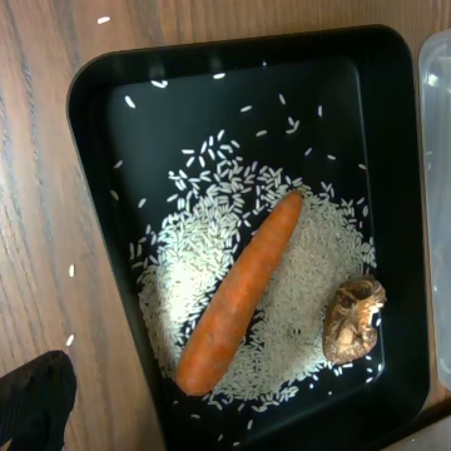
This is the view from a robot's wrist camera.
Reading the photo right to left like a line of Arabic text, do you come to the black tray at x=341, y=69 before or after the photo's centre?
Answer: Before.
In a top-bottom mirrored copy of this photo, which side shows the black tray at x=341, y=69, right or left?
Answer: Right.
